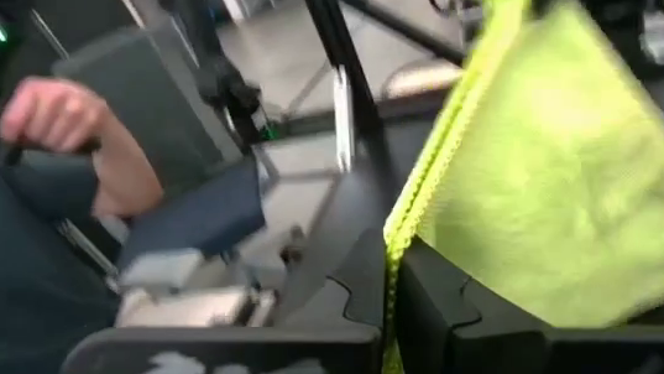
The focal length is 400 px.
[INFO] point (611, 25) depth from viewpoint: 19 in.
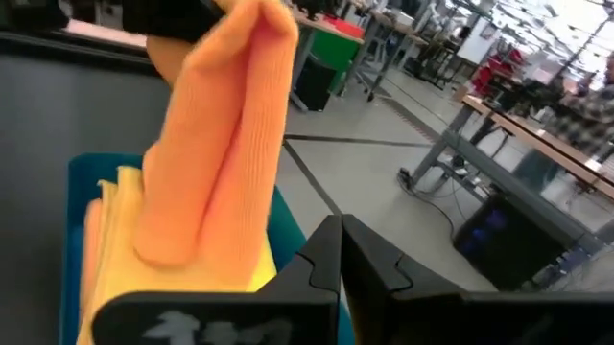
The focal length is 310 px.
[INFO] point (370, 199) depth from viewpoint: 85 in.
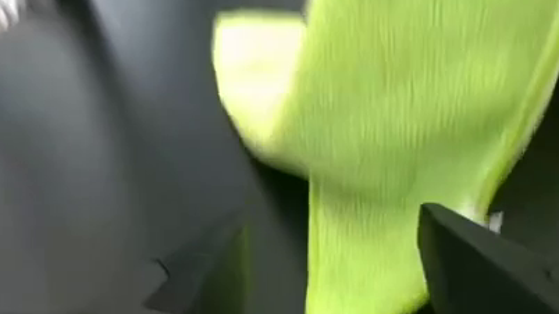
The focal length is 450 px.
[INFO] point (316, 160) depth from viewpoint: 6 in.
